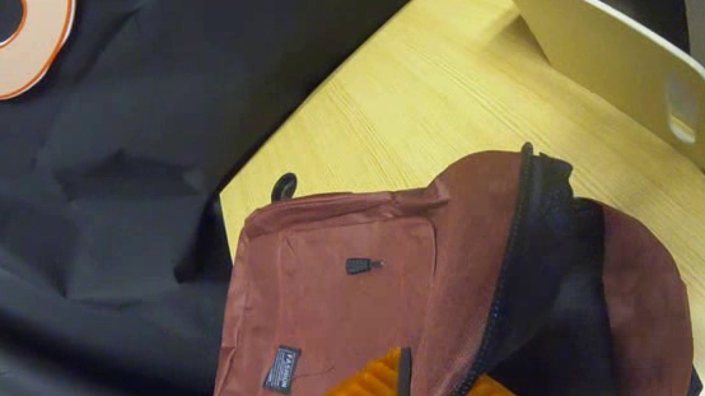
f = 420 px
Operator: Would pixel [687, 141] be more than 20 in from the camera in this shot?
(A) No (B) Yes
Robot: A
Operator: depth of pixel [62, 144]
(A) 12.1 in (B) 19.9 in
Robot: B
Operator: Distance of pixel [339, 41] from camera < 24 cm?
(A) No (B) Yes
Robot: A
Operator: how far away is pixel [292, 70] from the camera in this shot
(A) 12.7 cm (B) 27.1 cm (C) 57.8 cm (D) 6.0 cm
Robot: C
